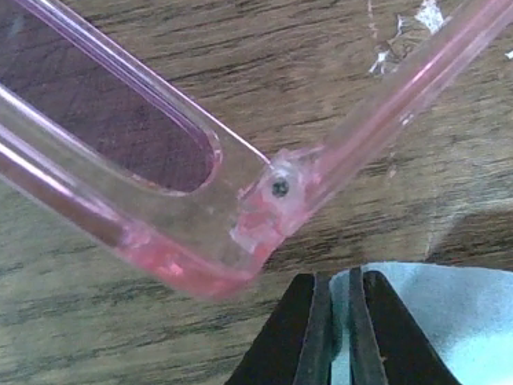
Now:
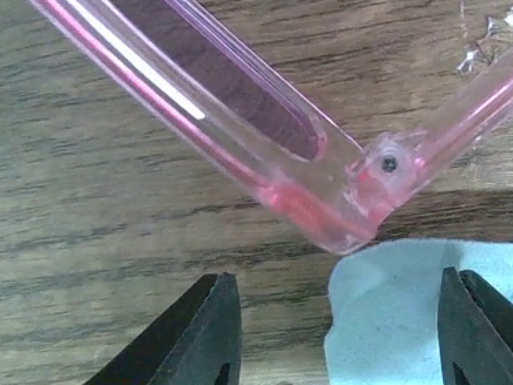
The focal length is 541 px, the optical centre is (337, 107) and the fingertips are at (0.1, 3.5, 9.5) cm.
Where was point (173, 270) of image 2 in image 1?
[80, 307]
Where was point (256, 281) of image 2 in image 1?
[172, 311]
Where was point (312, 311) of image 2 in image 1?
[235, 338]
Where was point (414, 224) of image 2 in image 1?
[335, 239]
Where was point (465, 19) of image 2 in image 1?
[374, 19]
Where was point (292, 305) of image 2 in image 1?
[213, 334]
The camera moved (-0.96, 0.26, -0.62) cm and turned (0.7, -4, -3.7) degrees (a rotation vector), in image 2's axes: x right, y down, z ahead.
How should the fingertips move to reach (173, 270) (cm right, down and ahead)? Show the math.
Match in image 1: (80, 307)
Lens distortion: small
With the camera's turn undone = (80, 307) rotated by (-0.7, 4, 3.7) degrees = (112, 293)
Disparity in x = 112 - 173 = -61 px
Pixels from centre = 112 - 337 = -225 px
Depth = (focal length × move right - pixels from centre × move ahead) / disparity = (541 × (-0.96) - (-225) × (-0.62)) / (-61) = (-519.36 - 139.5) / (-61) = -658.86 / (-61) = 10.8 cm
Right of the camera = (x - centre x) × depth / focal length = (173 - 337) × 10.8 / 541 = -3.3 cm
Down from the camera = (y - centre y) × depth / focal length = (270 - 107) × 10.8 / 541 = 3.3 cm
Offset = (right, down, depth) - fingertips = (-3.3, 3.3, 10.8) - (0.1, 3.5, 9.5) = (-3.4, -0.2, 1.3) cm
Would the fingertips close on that exact spot? maybe
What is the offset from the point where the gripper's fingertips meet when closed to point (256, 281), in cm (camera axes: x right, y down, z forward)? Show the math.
Match in image 1: (172, 311)
Lens distortion: small
With the camera's turn undone = (172, 311) rotated by (-0.7, 4, 3.7) degrees = (199, 305)
Disparity in x = 199 - 256 = -57 px
Pixels from centre = 199 - 337 = -138 px
Depth = (focal length × move right - pixels from centre × move ahead) / disparity = (541 × (-0.96) - (-138) × (-0.62)) / (-57) = (-519.36 - 85.56) / (-57) = -604.92 / (-57) = 10.6 cm
Right of the camera = (x - centre x) × depth / focal length = (256 - 337) × 10.6 / 541 = -1.6 cm
Down from the camera = (y - centre y) × depth / focal length = (281 - 107) × 10.6 / 541 = 3.4 cm
Offset = (right, down, depth) - fingertips = (-1.6, 3.4, 10.6) - (0.1, 3.5, 9.5) = (-1.7, -0.1, 1.1) cm
Would the fingertips close on that exact spot? maybe
